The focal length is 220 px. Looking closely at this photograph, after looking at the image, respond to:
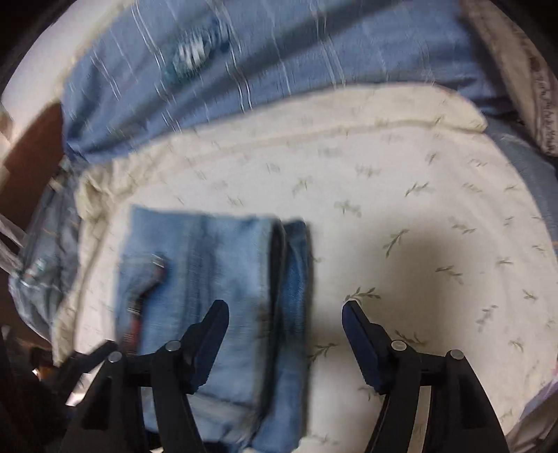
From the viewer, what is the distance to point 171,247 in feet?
0.524

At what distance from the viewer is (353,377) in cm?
12.8

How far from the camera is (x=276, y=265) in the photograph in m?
0.154

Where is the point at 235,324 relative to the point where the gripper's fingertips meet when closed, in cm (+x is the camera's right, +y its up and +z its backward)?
(-3.6, -2.2, -1.9)

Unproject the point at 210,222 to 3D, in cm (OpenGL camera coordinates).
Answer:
(-5.6, 1.8, -16.0)

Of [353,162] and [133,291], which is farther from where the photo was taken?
[353,162]

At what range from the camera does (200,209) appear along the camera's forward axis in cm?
25.4

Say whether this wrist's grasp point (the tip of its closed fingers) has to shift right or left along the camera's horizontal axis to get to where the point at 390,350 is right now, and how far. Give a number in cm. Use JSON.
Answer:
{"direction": "right", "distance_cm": 4.1}

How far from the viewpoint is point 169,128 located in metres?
0.356

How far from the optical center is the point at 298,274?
0.164 meters

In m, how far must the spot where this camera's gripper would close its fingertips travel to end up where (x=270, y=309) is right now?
0.020

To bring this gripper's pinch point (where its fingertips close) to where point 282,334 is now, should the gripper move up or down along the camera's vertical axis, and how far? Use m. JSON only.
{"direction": "down", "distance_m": 0.029}

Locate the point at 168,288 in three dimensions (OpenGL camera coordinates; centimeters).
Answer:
(-9.2, -3.6, -15.5)

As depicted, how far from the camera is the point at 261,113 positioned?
1.003 feet

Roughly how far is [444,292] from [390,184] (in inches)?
4.20

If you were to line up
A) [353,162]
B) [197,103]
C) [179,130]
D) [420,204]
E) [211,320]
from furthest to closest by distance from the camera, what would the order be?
[179,130], [197,103], [353,162], [420,204], [211,320]

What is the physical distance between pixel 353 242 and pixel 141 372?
0.545 ft

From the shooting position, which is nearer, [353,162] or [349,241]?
[349,241]

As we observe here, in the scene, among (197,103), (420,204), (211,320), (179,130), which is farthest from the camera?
(179,130)

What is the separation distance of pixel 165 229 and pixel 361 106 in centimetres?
27.7

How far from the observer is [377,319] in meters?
0.138

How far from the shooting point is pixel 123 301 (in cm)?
16.9

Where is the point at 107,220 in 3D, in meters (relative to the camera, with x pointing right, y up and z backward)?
(-0.397, 0.055, -0.366)

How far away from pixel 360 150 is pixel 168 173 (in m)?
0.329

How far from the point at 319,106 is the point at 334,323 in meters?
0.283

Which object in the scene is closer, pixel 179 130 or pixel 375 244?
pixel 375 244

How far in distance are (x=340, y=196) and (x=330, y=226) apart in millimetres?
33
